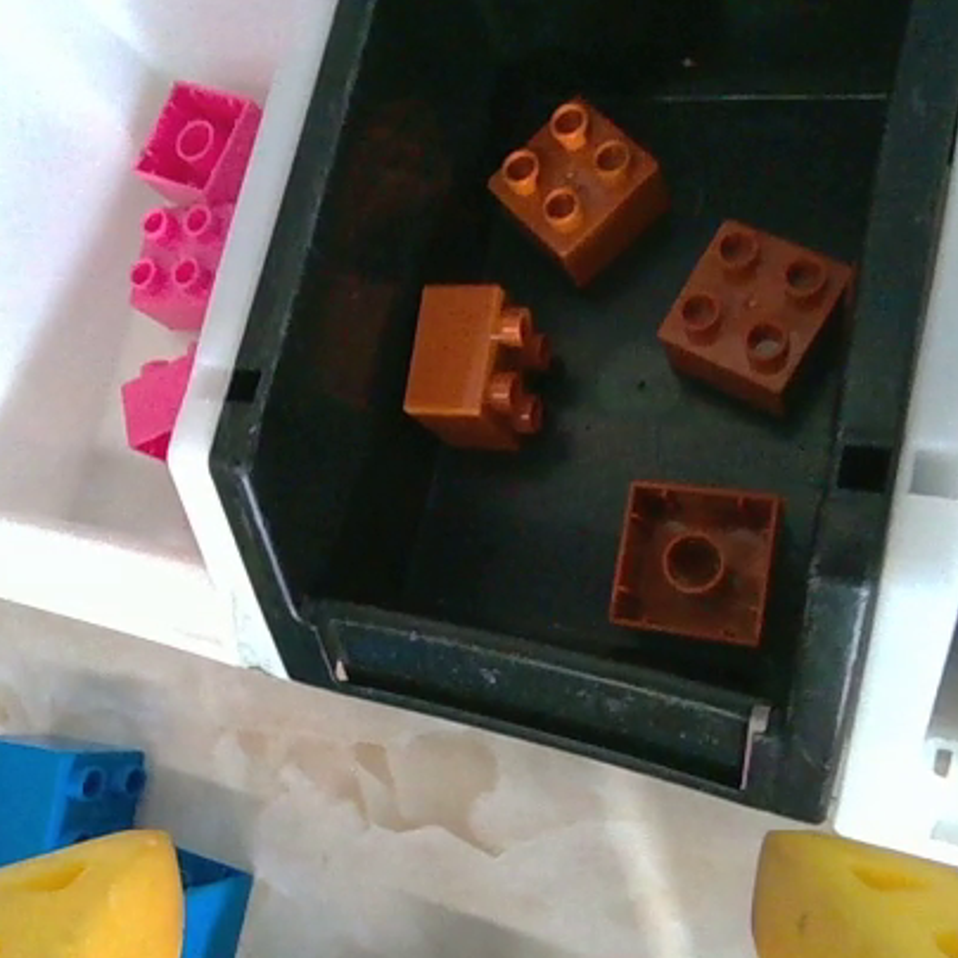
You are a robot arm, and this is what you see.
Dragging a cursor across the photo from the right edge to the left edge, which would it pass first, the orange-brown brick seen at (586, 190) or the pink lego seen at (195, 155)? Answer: the orange-brown brick
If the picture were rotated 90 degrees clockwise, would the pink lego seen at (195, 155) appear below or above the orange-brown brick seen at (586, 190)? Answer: above
